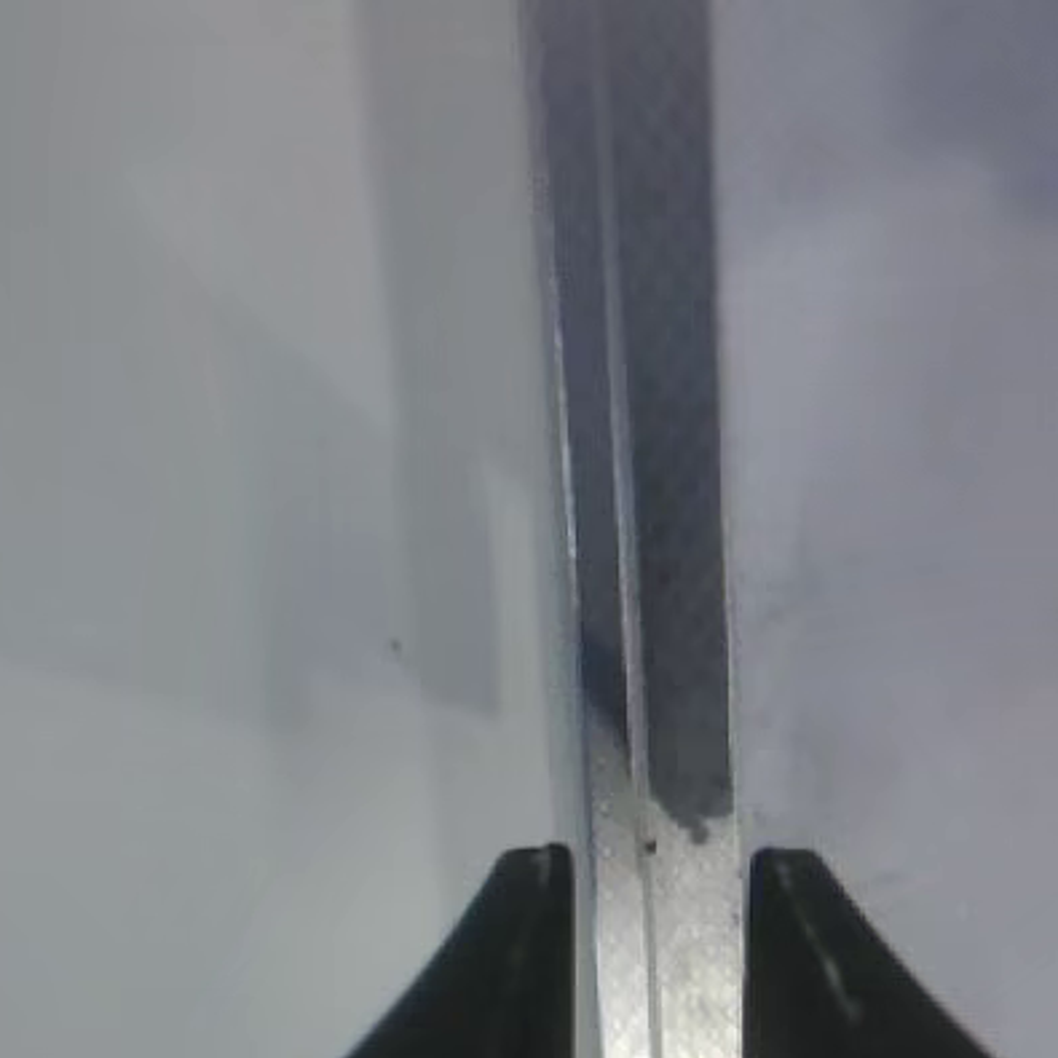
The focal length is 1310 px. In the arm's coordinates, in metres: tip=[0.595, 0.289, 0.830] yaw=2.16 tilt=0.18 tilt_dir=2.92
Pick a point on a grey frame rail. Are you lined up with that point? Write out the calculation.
Grey frame rail: at (652, 534)
Going straight down, the gripper lands at: (624, 822)
Error right in the image ≈ 0.004 m
Error up in the image ≈ 0.032 m
Image right, in the arm's axes = (cos(yaw), sin(yaw)) = (cos(2.16), sin(2.16)) = (-0.556, 0.831)
Image up, in the arm's axes = (-sin(yaw), cos(yaw)) = (-0.831, -0.556)
Move = error right · image right + error up · image up = 0.004 · (-0.556, 0.831) + 0.032 · (-0.831, -0.556) = (-0.029, -0.014) m
New position = tip + move = (0.595, 0.289) + (-0.029, -0.014) = (0.566, 0.275) m
Length of the move = √((-0.029)² + (-0.014)²) = 0.032 m
Lined up (within 0.02 m)? 0.032 ≥ 0.02, so no
